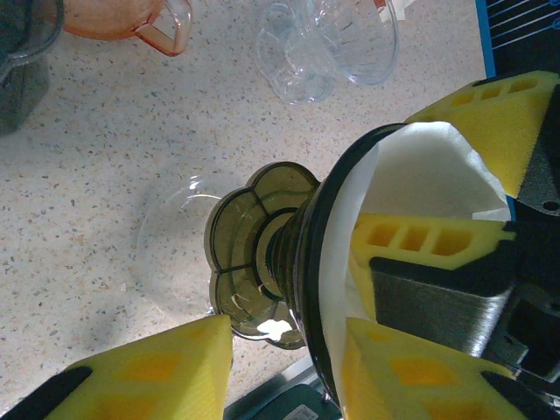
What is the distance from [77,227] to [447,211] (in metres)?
0.218

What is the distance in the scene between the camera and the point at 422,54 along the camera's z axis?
0.468 meters

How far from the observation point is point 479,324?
8.6 centimetres

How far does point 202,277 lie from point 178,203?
0.203 ft

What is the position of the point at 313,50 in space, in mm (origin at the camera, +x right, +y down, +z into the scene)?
(26, -121, 258)

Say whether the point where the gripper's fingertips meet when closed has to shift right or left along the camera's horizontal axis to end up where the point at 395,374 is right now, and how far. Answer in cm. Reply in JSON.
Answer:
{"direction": "right", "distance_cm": 2.0}

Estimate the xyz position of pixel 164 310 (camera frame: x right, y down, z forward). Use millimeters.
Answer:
(-85, 75, 252)

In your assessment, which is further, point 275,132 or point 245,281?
point 275,132

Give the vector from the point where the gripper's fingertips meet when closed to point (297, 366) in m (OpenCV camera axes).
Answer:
(0.015, 0.114, 0.228)

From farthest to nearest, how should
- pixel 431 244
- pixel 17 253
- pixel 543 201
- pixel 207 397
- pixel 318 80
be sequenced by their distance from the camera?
pixel 318 80
pixel 17 253
pixel 543 201
pixel 431 244
pixel 207 397

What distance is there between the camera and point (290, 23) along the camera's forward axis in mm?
333

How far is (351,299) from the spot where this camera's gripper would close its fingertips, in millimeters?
36

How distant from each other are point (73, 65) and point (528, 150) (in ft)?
0.870

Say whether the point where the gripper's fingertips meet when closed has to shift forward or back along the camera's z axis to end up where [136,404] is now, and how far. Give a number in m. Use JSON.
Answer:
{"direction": "back", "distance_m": 0.037}

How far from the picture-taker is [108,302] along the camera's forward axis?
0.230 metres

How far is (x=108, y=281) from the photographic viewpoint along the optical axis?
0.231 m

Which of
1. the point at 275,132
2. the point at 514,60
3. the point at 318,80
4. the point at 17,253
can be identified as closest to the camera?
the point at 17,253

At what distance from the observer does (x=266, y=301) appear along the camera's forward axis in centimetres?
16.9

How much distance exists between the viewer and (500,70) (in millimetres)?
619

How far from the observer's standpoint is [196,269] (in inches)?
10.54

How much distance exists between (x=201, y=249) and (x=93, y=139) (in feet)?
0.362

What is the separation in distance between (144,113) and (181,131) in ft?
0.097

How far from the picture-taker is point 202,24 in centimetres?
27.8

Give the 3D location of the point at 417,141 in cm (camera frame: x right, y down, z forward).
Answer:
(4.3, -2.1, 10.7)

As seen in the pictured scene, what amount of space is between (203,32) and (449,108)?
21.2cm

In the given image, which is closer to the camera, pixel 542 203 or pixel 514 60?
pixel 542 203

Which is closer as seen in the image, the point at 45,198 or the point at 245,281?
the point at 245,281
